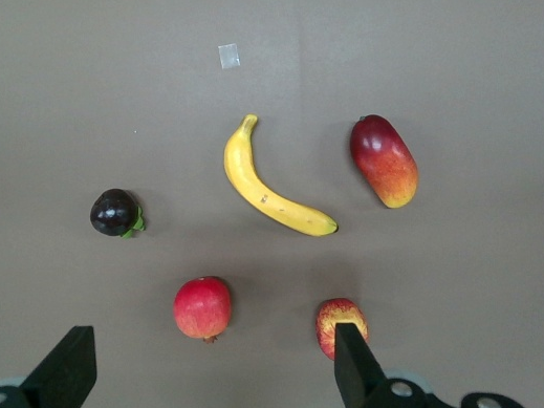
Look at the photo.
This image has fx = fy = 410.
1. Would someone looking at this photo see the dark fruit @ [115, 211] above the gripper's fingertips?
Yes.
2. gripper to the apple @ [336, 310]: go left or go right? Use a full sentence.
The apple @ [336, 310] lies to the gripper's right.
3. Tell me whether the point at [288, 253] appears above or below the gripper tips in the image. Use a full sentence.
The point at [288, 253] appears above the gripper tips in the image.
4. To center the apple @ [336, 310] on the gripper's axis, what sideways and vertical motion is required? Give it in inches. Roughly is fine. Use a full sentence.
The in-plane displacement from the gripper axis to the apple @ [336, 310] amounts to 5 inches to the right and 5 inches down.
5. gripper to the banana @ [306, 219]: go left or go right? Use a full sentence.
The banana @ [306, 219] lies to the gripper's right.
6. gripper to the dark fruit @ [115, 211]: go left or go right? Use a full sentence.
The dark fruit @ [115, 211] lies to the gripper's left.
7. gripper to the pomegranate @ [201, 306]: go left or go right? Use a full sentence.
The pomegranate @ [201, 306] lies to the gripper's left.
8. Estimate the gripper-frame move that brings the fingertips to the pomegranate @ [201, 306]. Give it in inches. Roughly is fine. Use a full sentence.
In the tool frame, the offset from the fingertips to the pomegranate @ [201, 306] is 2 inches to the left, 5 inches down and 13 inches forward.
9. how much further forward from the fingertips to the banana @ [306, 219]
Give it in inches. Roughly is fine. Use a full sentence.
Depth-wise, along the approach, the banana @ [306, 219] lies in front of the fingers by 14 inches.
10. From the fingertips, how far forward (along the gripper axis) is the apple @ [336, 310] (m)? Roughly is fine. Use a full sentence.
The approach-axis offset between the TCP and the apple @ [336, 310] is 0.35 meters.
